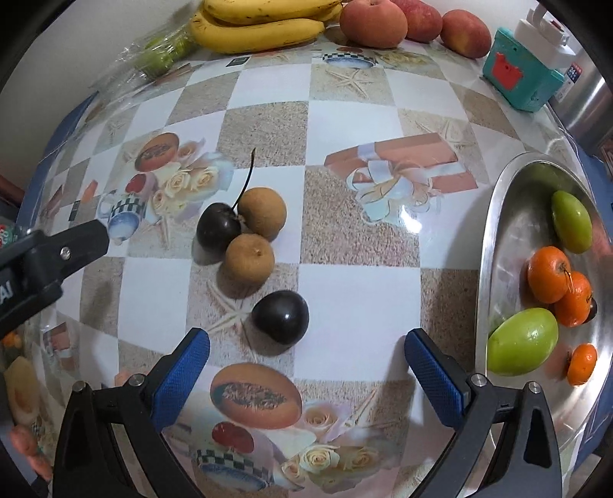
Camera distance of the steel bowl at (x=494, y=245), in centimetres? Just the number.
8.5

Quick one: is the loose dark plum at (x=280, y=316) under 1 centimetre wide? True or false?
False

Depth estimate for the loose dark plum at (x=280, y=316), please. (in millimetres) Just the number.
101

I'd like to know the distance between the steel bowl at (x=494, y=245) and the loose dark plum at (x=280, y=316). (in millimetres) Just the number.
107

